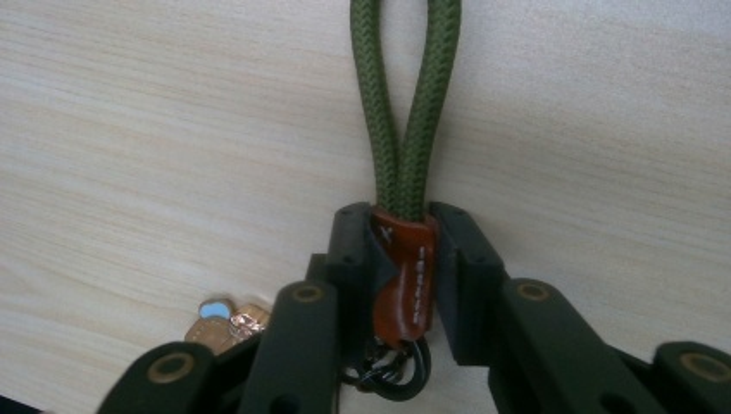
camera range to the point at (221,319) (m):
0.13
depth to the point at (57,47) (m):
0.12
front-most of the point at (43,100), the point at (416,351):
point at (416,351)
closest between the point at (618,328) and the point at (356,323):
point at (356,323)
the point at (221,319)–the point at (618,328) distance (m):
0.13
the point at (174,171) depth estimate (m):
0.13
